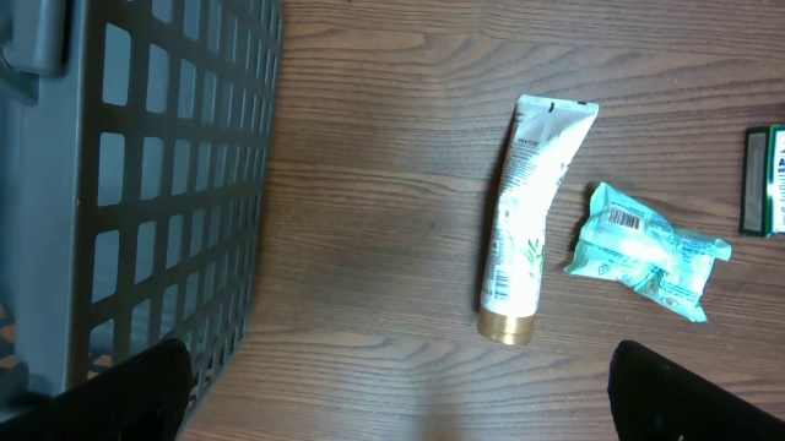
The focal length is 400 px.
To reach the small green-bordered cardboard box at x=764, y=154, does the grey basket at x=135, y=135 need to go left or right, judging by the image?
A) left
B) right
B
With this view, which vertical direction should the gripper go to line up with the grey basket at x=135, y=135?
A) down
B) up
B
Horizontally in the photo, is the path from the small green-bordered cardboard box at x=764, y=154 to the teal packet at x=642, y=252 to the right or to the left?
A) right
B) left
B
